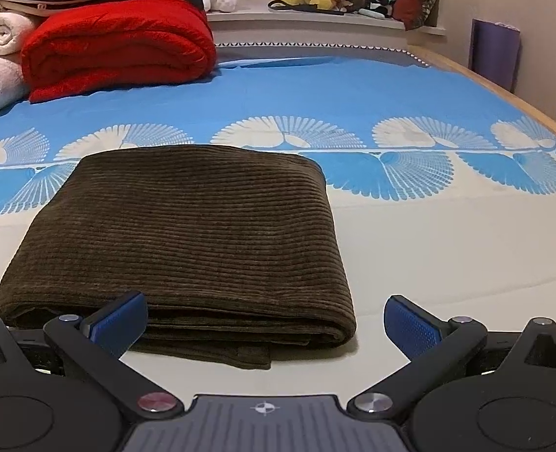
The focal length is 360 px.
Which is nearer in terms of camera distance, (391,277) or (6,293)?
(6,293)

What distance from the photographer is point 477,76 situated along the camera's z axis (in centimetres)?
105.0

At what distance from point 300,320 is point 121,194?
0.852 ft

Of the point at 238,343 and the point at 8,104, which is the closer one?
the point at 238,343

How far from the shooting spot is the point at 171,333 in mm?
302

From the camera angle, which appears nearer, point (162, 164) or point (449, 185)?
point (162, 164)

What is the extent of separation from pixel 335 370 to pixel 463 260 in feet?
0.74

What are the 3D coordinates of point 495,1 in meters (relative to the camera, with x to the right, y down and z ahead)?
(1.022, -1.024, 1.243)

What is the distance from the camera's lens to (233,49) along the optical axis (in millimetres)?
1327

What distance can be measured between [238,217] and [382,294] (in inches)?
6.89

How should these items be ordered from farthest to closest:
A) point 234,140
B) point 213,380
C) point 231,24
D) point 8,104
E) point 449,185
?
1. point 231,24
2. point 8,104
3. point 234,140
4. point 449,185
5. point 213,380

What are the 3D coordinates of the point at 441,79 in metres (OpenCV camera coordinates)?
(0.546, -0.480, 1.060)

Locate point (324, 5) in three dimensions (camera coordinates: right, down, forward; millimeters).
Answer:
(222, -1014, 1470)

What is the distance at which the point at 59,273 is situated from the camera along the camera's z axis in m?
0.32

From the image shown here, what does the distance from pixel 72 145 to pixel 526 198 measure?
34.18 inches

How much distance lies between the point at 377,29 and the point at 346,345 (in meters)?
1.52

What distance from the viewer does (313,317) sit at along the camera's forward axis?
300 millimetres

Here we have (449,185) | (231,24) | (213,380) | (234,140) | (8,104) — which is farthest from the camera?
(231,24)

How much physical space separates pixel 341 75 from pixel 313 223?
828 millimetres

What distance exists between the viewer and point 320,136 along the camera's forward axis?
684 millimetres

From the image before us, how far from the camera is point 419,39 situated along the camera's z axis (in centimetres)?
144.9

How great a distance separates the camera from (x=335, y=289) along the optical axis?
1.063 feet

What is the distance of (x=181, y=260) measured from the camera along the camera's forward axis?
34.1 centimetres
